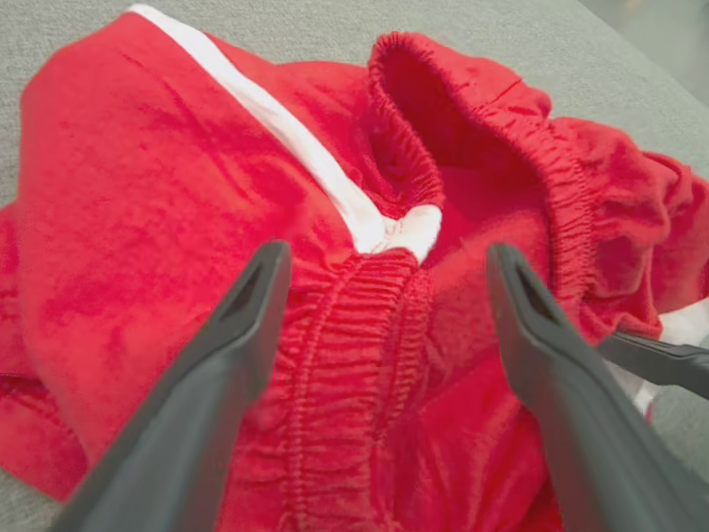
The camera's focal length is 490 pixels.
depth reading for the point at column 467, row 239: 0.137m
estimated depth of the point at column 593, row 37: 0.447m
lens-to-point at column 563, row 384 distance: 0.073m
